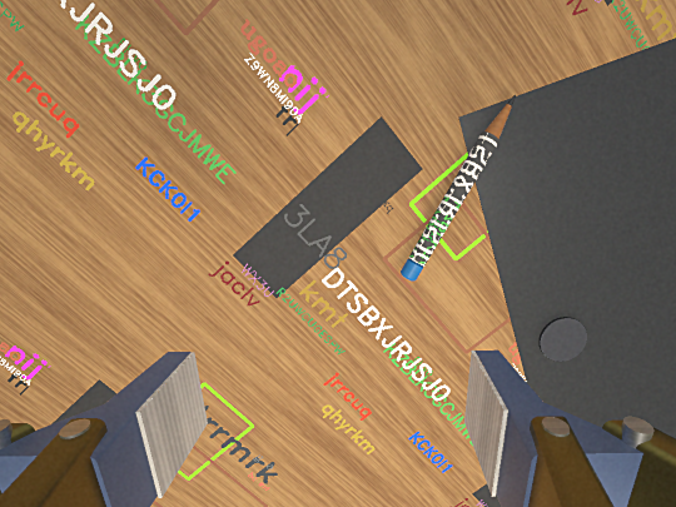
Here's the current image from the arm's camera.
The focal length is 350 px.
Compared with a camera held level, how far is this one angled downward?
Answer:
~79 deg
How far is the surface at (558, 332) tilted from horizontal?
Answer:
~0 deg
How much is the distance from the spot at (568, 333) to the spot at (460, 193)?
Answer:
~9.0 cm
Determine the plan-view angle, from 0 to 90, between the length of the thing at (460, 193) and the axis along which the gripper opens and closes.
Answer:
~61 deg
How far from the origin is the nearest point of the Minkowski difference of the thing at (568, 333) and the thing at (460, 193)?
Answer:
~6.9 cm
